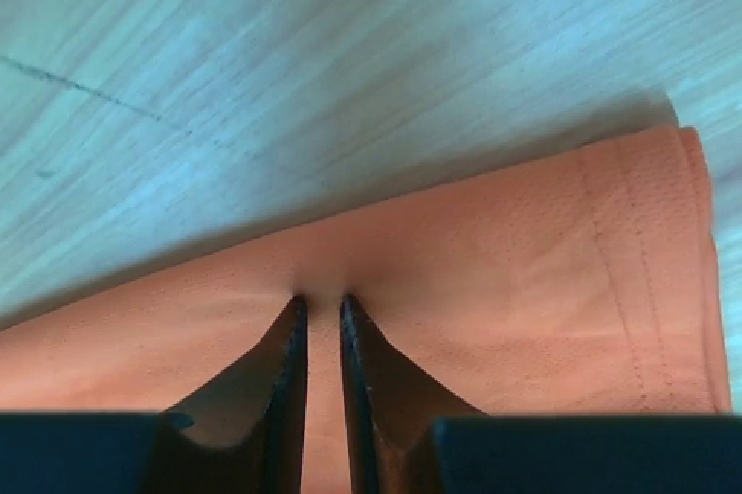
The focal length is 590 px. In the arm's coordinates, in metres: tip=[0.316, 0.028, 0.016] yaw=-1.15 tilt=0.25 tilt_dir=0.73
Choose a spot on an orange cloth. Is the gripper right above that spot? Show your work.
Orange cloth: at (547, 284)
Where the gripper would land: (325, 316)
Error right in the picture ≈ 0.052 m
Error up in the picture ≈ 0.016 m
Picture right, in the arm's axes = (cos(yaw), sin(yaw)) = (cos(-1.15), sin(-1.15)) = (0.408, -0.913)
Picture up, in the arm's axes = (-sin(yaw), cos(yaw)) = (0.913, 0.408)
Move = error right × picture right + error up × picture up = 0.052 × (0.408, -0.913) + 0.016 × (0.913, 0.408) = (0.036, -0.041) m
New position = tip + move = (0.316, 0.028) + (0.036, -0.041) = (0.352, -0.013) m
Length of the move = √(0.036² + (-0.041)²) = 0.055 m
Lined up (within 0.02 m)? 0.055 ≥ 0.02, so no
